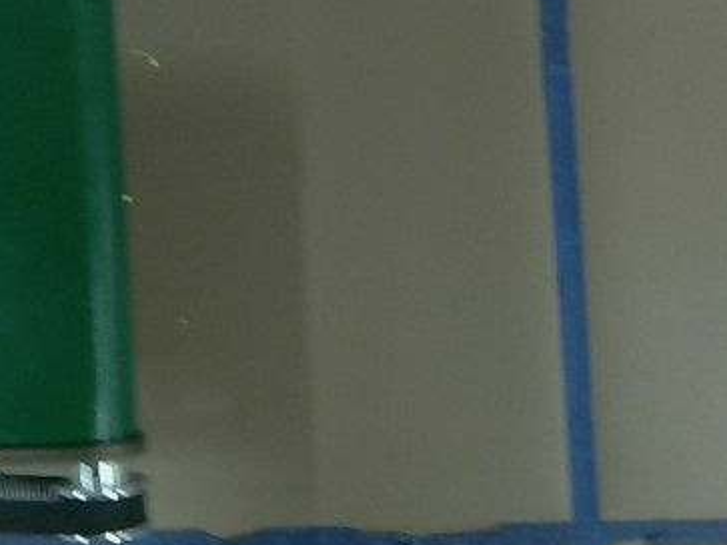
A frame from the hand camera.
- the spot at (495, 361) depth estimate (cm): 35
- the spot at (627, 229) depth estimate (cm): 35
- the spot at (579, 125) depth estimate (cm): 35
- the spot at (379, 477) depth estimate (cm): 35
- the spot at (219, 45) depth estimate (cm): 35
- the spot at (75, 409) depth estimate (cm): 27
